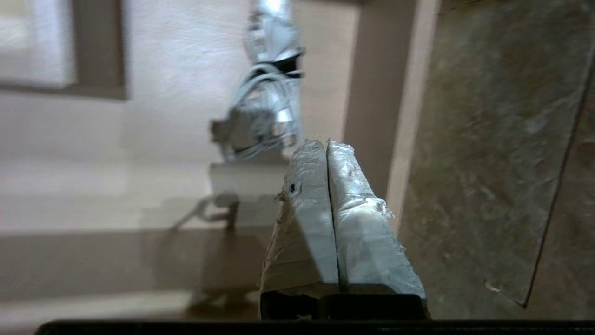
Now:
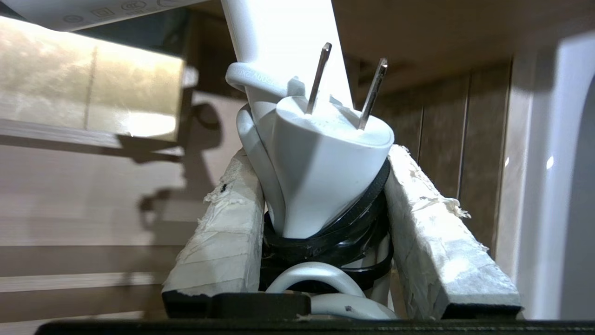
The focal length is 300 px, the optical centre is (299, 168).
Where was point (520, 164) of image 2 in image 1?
out of view
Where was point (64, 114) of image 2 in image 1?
out of view
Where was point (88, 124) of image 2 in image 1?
out of view
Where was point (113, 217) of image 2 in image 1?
[41, 194]
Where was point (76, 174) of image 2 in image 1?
out of view
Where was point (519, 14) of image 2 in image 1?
out of view
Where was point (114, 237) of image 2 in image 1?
[48, 223]
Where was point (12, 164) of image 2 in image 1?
out of view
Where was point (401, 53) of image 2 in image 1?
out of view
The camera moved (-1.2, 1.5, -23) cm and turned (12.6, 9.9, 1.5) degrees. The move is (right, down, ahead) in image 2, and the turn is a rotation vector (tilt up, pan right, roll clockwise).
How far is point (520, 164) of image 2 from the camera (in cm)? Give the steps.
Match in image 1: out of view, so can't triangulate
Estimated depth ≈ 38.2 cm
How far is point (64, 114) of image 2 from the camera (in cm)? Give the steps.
Match in image 1: out of view, so can't triangulate
Estimated depth ≈ 41.5 cm
